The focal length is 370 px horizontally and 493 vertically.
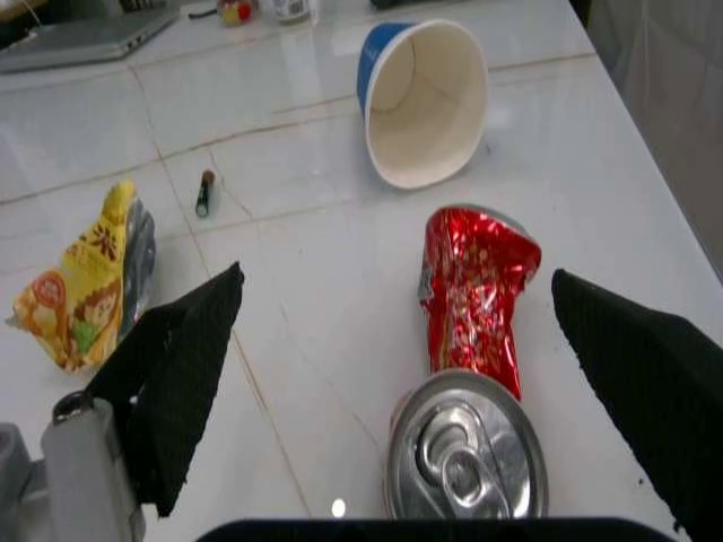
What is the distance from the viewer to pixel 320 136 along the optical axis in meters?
0.35

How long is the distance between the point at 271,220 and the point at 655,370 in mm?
245

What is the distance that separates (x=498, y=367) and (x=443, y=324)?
2.7 centimetres

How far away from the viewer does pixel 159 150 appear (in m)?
0.39

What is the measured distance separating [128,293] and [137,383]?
0.17 metres

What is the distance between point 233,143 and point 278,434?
260mm

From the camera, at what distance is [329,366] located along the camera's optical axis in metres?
0.20

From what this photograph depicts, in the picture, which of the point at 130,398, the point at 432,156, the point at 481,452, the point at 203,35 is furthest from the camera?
the point at 203,35

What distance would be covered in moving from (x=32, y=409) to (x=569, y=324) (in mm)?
278

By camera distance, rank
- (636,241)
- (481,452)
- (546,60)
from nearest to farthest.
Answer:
(481,452), (636,241), (546,60)

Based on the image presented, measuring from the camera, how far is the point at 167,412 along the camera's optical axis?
75 mm

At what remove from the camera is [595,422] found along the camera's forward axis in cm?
15.7

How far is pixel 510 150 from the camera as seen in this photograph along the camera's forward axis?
285 millimetres

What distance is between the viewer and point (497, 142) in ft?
0.97

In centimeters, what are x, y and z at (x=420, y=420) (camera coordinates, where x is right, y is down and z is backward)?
(2.3, 4.0, -13.0)

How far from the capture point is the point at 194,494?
0.550ft

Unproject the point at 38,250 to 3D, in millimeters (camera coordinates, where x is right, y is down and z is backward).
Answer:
(-273, -14, -309)

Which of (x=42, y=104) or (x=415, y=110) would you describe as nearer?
(x=415, y=110)

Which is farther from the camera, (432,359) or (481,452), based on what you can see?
(432,359)

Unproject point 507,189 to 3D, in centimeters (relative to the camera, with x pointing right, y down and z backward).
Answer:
(10.6, -4.4, -25.9)

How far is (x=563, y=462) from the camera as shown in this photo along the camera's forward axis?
15.0 centimetres

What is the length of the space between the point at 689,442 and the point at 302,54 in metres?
0.50
